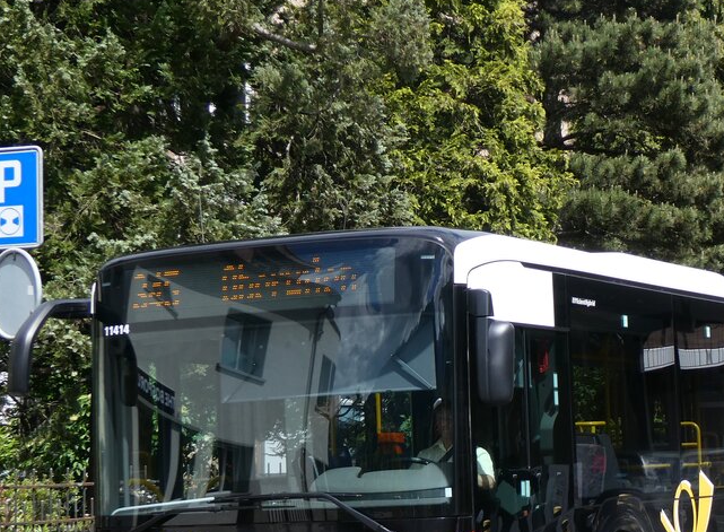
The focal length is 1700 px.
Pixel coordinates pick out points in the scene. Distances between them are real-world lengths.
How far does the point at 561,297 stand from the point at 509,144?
1491 cm

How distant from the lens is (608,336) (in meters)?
11.7

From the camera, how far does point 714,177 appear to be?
31281mm

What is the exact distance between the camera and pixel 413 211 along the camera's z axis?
22824 millimetres

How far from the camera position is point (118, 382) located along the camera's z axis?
10600mm

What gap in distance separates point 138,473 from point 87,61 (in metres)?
9.93

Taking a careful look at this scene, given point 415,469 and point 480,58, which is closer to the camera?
point 415,469

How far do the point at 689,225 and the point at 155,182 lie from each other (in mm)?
14182

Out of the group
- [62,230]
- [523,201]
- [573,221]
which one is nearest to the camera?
[62,230]

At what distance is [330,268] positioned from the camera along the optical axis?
10134 millimetres

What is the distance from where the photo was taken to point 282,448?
988cm

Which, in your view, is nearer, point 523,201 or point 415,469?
point 415,469

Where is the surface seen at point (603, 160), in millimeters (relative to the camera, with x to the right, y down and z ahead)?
(4490, -1951, 31468)

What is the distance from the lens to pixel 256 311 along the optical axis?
1018cm

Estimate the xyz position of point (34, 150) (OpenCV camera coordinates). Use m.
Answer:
(-2.66, -0.93, 13.92)

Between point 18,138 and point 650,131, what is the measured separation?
51.7ft

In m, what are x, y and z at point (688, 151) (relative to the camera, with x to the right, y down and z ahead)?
(6.17, -2.16, 32.00)

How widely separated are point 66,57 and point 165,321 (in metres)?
9.54

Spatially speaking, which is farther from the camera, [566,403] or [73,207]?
[73,207]

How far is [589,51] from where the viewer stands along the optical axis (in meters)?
31.1

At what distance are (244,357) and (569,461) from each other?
2335mm

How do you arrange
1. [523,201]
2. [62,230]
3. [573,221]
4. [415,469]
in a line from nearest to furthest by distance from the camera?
[415,469] → [62,230] → [523,201] → [573,221]

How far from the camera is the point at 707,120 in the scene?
31227 mm
